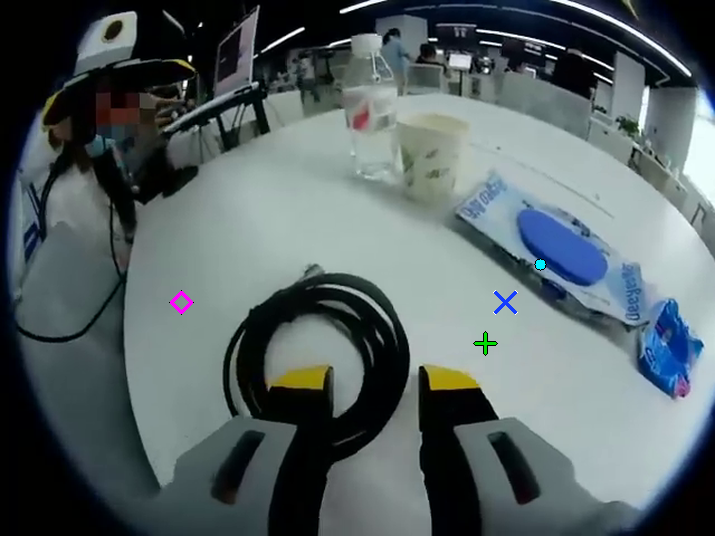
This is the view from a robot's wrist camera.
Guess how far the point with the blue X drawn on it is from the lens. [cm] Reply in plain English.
From where the picture was taken, the point with the blue X drawn on it is about 14.9 cm away.

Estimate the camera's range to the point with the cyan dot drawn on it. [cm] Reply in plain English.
As far as I can tell, the point with the cyan dot drawn on it is 15.7 cm from the camera.

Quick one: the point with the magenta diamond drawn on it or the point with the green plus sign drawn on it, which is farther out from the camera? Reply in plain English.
Ranking the point with the green plus sign drawn on it and the point with the magenta diamond drawn on it by depth, the farther comes out as the point with the magenta diamond drawn on it.

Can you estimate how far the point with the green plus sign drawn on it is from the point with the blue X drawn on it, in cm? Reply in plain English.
The estimated distance from the point with the green plus sign drawn on it to the point with the blue X drawn on it is 3.8 cm.

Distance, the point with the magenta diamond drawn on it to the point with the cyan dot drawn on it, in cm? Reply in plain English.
The 3D distance between the point with the magenta diamond drawn on it and the point with the cyan dot drawn on it comes to 31.8 cm.

